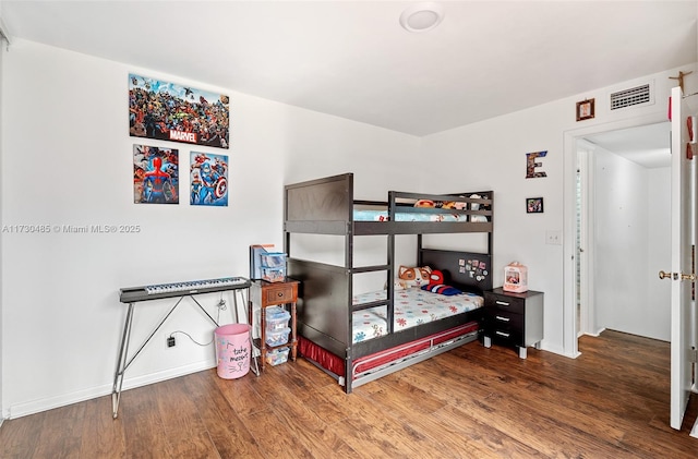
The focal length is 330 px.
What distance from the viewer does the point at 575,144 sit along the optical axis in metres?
3.10

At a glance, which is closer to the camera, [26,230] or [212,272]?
[26,230]

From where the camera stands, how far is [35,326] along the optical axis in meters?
2.20

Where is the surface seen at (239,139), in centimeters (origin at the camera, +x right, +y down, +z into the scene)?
(-99, -81, 299)

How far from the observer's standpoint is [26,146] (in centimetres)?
217

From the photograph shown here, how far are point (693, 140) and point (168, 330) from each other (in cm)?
402

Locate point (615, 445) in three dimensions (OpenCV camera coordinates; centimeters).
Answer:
(149, 120, 186)

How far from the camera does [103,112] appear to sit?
240 centimetres

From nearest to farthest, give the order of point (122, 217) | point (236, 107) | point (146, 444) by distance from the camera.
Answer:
point (146, 444) → point (122, 217) → point (236, 107)

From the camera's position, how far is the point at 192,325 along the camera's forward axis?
2.78 meters

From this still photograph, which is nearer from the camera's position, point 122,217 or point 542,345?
point 122,217

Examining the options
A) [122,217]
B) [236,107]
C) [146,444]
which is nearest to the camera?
[146,444]

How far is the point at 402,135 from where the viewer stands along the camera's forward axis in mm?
4305

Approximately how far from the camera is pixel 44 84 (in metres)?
2.21

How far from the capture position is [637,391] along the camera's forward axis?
8.02ft

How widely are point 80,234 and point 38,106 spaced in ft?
2.88

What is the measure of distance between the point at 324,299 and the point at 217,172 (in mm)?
1420

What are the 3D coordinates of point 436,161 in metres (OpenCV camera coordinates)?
(1.13, -0.87, 4.29)

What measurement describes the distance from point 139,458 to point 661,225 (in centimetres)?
573

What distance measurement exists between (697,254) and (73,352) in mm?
4223

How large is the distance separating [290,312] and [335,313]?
62cm

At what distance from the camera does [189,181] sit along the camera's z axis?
9.02ft
